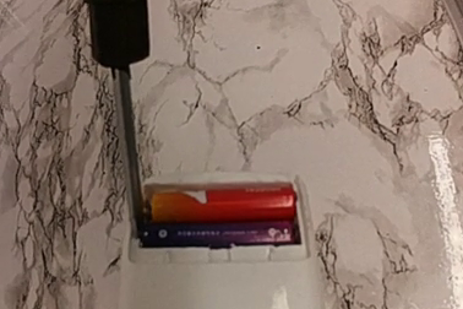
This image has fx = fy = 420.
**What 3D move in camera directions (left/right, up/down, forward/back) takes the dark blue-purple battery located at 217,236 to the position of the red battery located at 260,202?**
0.5 inches right, then 0.4 inches up, then 0.2 inches forward

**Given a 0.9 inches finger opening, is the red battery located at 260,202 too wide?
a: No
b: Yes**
a

